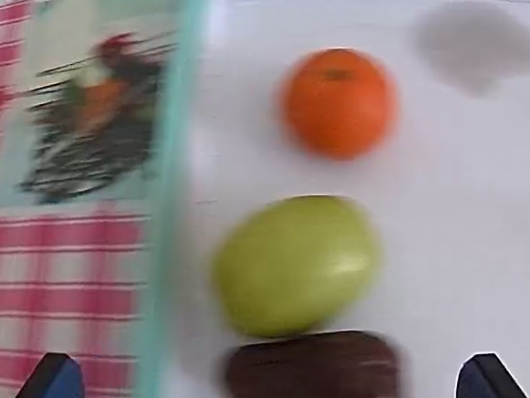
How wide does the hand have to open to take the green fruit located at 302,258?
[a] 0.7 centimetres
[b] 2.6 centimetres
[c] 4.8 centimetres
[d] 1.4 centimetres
[c] 4.8 centimetres
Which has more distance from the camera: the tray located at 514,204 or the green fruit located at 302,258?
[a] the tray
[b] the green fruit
[a] the tray
